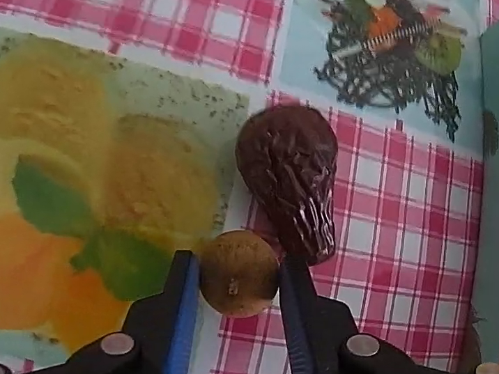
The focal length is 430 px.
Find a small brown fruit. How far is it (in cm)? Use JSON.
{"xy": [239, 274], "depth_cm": 11.9}
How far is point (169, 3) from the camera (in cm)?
16.1
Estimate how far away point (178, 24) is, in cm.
16.0
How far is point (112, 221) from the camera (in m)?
0.136
